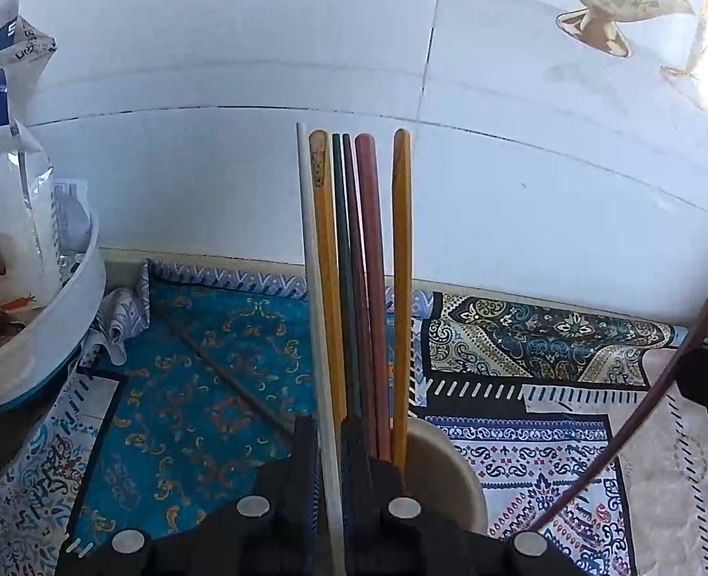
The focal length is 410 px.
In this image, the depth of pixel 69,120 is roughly 0.234 metres.
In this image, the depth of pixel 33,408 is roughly 0.209 metres.
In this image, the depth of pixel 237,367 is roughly 0.298 metres.
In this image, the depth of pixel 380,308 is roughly 0.155 metres.
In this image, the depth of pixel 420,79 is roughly 0.219 metres.
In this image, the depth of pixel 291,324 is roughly 0.334 metres.
